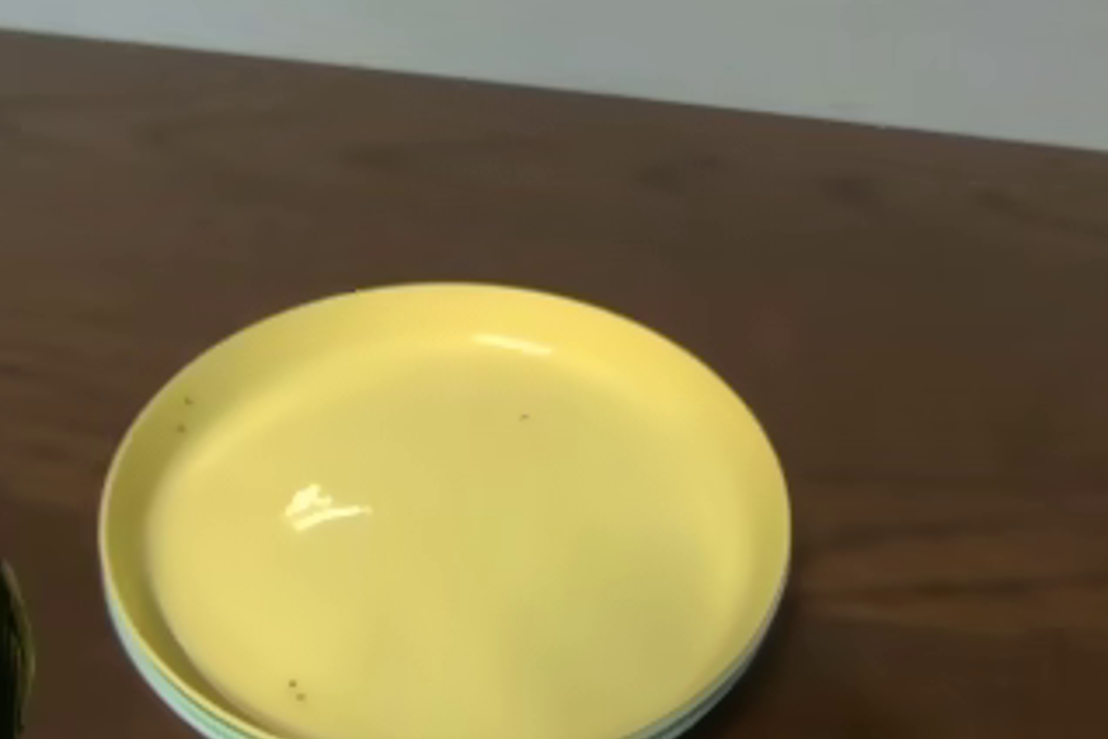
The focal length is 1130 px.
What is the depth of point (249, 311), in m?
0.42
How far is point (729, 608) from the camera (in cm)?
29.9
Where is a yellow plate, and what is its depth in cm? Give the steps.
Location: (444, 514)
Edge pixels: (102, 531), (789, 531)
Span in pixels = 789 - 102 = 687 px
True span ≈ 18.3 cm
Distance from the camera = focal length * true span / span in pixels = 1130 * 18.3 / 687 = 30.1 cm
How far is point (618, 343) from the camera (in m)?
0.38
